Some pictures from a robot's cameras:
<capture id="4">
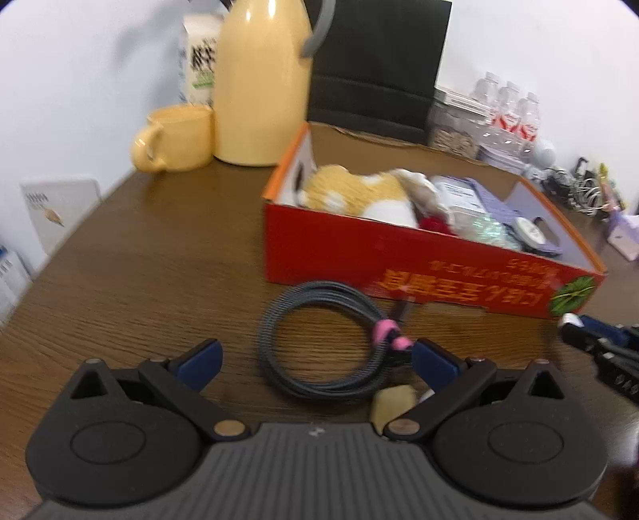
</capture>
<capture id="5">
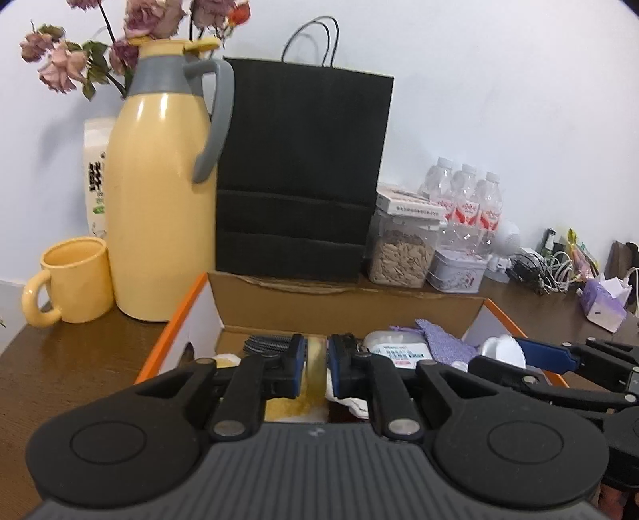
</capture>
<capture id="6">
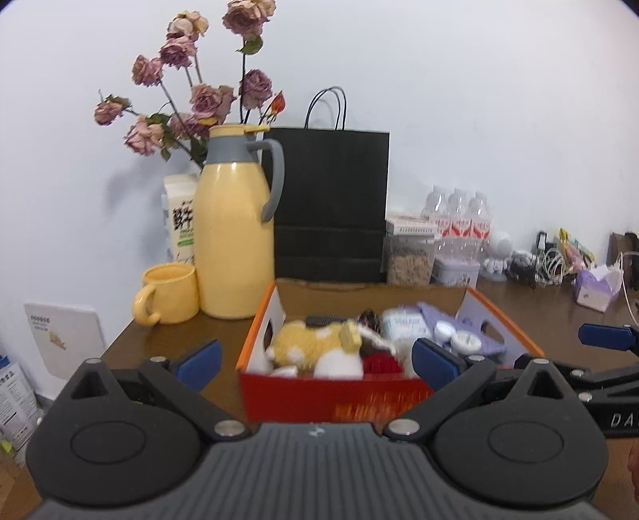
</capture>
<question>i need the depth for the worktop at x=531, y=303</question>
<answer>Close to 560 millimetres.</answer>
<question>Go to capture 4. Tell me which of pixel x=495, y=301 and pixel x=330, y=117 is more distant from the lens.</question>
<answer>I think pixel x=330, y=117.</answer>
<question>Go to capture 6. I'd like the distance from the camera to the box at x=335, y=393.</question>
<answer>I'd say 251 millimetres.</answer>
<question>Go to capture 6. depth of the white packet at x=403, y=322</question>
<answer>Around 398 millimetres.</answer>
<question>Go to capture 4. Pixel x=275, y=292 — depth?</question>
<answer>The camera is 225 millimetres from pixel x=275, y=292.</answer>
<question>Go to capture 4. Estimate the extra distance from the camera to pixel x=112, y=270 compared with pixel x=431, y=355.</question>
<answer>101 millimetres.</answer>
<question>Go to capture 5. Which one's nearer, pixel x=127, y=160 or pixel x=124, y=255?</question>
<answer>Pixel x=127, y=160 is closer to the camera.</answer>
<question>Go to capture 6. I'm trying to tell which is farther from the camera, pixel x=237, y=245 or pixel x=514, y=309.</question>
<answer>Pixel x=514, y=309 is the more distant one.</answer>
